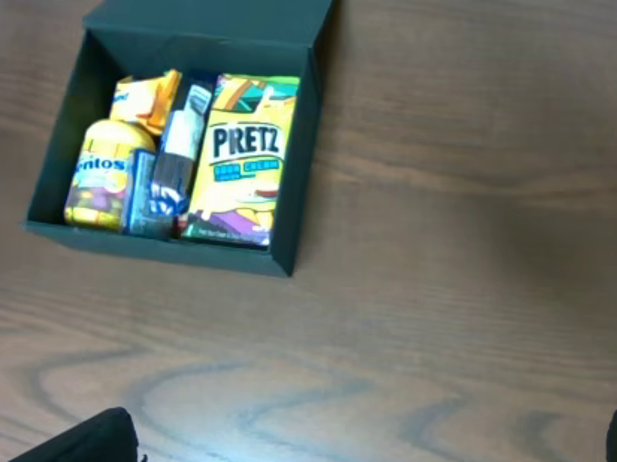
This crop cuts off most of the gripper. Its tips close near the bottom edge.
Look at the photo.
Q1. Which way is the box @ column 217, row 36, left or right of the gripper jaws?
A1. Left.

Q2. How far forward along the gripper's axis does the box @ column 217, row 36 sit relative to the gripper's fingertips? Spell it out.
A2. Thirty-seven centimetres.

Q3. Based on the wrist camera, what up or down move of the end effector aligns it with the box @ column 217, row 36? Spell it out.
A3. Eight centimetres up.

